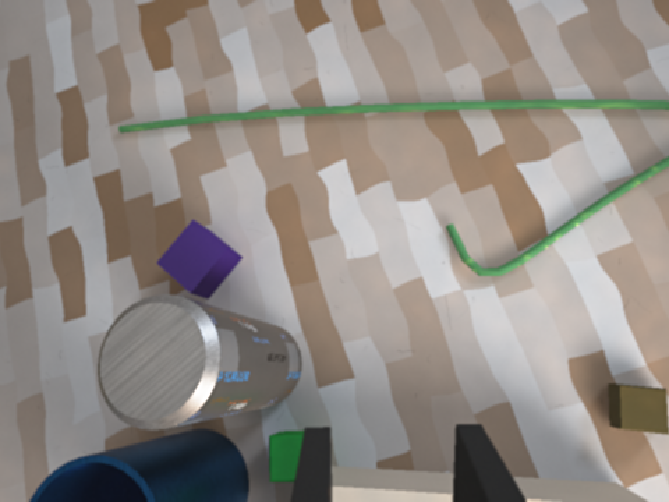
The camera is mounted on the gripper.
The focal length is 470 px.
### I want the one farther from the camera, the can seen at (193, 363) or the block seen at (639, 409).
The block.

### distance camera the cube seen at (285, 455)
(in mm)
Roughly 274 mm.

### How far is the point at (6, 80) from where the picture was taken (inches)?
Roughly 16.5 in.

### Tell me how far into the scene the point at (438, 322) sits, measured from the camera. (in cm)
Roughly 30.0 cm.

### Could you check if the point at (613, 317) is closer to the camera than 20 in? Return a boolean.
True

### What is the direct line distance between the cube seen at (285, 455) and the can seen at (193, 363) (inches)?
Roughly 4.7 in.

